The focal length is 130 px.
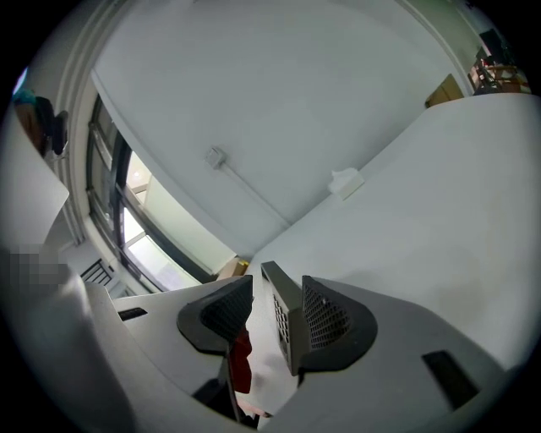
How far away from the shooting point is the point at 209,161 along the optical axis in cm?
56.0

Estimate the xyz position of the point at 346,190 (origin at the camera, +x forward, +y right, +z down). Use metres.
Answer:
(0.366, 0.226, -0.077)

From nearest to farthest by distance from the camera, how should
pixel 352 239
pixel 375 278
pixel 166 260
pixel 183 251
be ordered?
pixel 375 278
pixel 352 239
pixel 183 251
pixel 166 260

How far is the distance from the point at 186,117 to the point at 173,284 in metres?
3.035

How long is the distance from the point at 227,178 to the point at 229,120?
0.906 ft

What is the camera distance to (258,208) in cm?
63.7

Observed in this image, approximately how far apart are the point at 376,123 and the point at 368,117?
0.046m

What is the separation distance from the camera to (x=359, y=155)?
1.531 ft

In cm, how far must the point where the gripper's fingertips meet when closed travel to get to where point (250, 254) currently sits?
67.8

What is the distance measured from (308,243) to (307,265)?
8.8cm

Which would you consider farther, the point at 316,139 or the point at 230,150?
the point at 230,150

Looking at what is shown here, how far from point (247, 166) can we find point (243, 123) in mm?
194

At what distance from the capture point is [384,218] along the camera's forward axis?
21.3 cm

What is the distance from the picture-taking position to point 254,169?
566 mm

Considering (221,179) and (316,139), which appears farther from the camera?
(221,179)

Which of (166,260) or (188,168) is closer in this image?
(188,168)

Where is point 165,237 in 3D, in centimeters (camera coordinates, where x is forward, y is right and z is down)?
(126.7, -132.9, 27.0)

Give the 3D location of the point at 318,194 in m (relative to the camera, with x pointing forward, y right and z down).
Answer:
(0.569, 0.204, -0.094)

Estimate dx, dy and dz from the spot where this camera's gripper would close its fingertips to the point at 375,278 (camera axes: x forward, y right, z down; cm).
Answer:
(4.8, 16.4, 4.6)

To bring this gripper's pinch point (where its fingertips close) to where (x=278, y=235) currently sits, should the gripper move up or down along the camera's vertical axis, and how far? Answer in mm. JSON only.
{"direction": "down", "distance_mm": 58}

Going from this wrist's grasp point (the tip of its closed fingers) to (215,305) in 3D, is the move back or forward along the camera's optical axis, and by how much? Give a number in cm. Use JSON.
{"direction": "back", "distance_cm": 4.8}

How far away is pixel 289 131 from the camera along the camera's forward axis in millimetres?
480

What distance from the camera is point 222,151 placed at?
1.796 ft

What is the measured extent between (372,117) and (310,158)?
354mm

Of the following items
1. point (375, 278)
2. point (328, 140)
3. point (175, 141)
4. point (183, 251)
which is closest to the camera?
point (375, 278)

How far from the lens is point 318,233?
1.262 ft

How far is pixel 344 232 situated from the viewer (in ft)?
0.948
